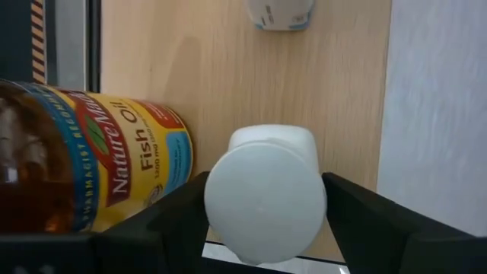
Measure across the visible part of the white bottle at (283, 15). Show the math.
Real span ≈ 3.8 cm
Edges: (249, 15), (310, 15)
Span in pixels = 310 - 249 = 61 px
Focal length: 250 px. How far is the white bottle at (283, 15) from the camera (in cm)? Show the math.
Distance = focal length * real span / span in pixels = 250 * 3.8 / 61 = 15.6 cm
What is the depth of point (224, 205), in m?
0.08
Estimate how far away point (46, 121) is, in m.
0.10
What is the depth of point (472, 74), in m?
0.27
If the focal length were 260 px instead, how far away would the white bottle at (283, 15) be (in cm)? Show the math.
Distance = focal length * real span / span in pixels = 260 * 3.8 / 61 = 16.2 cm
